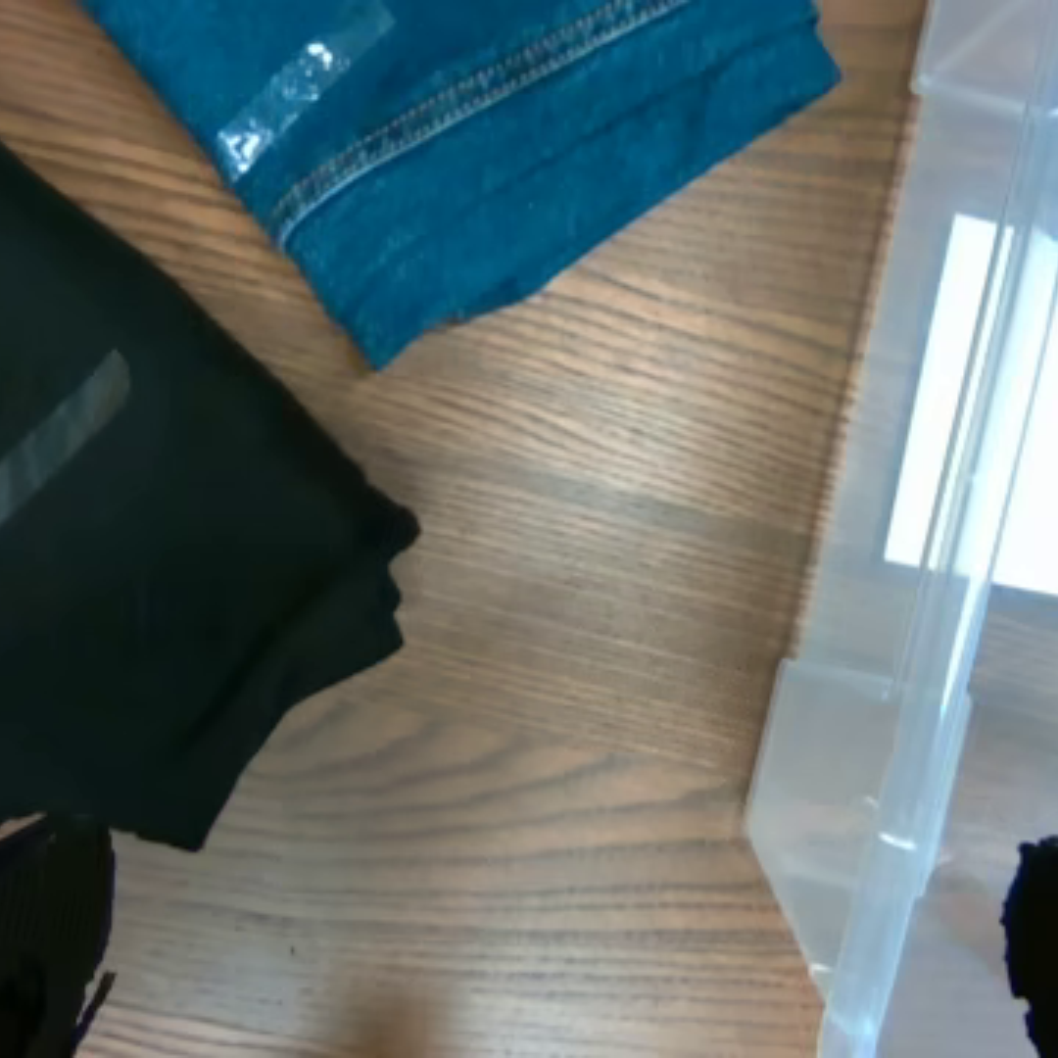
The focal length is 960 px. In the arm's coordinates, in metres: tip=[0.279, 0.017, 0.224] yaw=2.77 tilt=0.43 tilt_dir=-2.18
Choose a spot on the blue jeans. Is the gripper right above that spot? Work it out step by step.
Blue jeans: pixel (456, 130)
Where the gripper would land: (490, 602)
Error right in the image ≈ -0.012 m
Error up in the image ≈ 0.143 m
Image right, in the arm's axes = (cos(yaw), sin(yaw)) = (cos(2.77), sin(2.77)) = (-0.932, 0.363)
Image up, in the arm's axes = (-sin(yaw), cos(yaw)) = (-0.363, -0.932)
Move = error right × image right + error up × image up = -0.012 × (-0.932, 0.363) + 0.143 × (-0.363, -0.932) = (-0.041, -0.138) m
Goal = tip + move = (0.279, 0.017) + (-0.041, -0.138) = (0.238, -0.121) m
Length of the move = √((-0.041)² + (-0.138)²) = 0.144 m
Lined up (within 0.02 m)? 0.144 ≥ 0.02, so no
